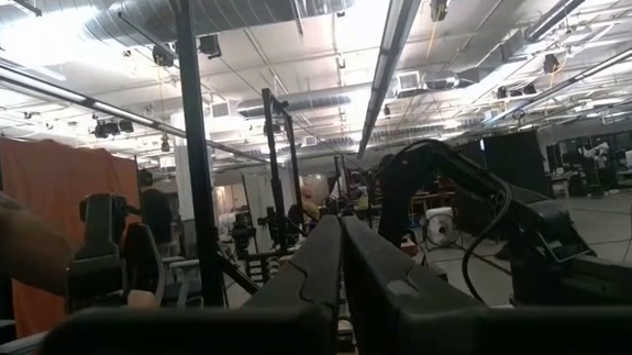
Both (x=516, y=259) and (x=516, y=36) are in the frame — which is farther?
(x=516, y=36)

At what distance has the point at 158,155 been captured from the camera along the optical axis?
4711 mm

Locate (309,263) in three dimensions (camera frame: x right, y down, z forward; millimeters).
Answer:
(-1, 17, 73)

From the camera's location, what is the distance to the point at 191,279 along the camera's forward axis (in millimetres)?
2779

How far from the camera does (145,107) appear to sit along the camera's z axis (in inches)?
159.51

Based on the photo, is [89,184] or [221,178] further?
[221,178]

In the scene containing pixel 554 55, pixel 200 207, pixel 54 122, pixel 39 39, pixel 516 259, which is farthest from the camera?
pixel 554 55

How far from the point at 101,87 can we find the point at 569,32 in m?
5.285

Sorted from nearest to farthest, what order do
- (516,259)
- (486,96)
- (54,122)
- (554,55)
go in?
(516,259) < (54,122) < (554,55) < (486,96)

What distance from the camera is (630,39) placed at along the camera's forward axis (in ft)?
14.463

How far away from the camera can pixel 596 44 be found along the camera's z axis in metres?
4.458

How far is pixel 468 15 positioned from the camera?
12.081ft

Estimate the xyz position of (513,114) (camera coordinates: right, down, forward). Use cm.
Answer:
(304.2, -96.4, 545.6)

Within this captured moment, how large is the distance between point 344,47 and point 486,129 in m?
2.934

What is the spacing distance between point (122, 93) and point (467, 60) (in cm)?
431.7

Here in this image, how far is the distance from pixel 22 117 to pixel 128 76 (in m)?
1.403

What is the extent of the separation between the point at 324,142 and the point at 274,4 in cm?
286.9

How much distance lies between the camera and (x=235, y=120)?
492.5 centimetres

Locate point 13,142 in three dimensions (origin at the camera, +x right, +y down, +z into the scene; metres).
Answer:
(-1.766, -0.205, 2.032)

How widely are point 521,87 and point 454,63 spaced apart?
1247 millimetres

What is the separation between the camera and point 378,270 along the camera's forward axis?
0.233 ft

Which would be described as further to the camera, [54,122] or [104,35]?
[54,122]

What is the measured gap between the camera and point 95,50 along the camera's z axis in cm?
278.8
